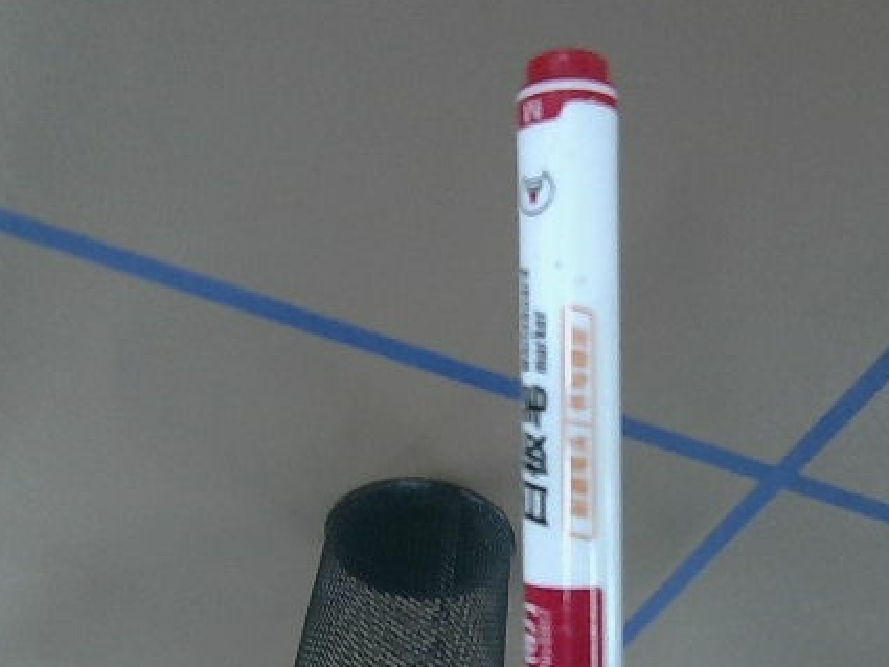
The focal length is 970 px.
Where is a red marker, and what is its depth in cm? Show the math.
Pixel: (565, 101)
Endpoints: (523, 479), (619, 478)
Span in pixels = √((619 − 523)² + (479 − 478)²) = 96 px
Physical span ≈ 1.3 cm
Distance from the camera = focal length × physical span ÷ span in pixels = 970 × 1.3 ÷ 96 = 13.1 cm
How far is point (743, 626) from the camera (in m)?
0.494
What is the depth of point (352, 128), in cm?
30.5
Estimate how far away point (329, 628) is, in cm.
36.3
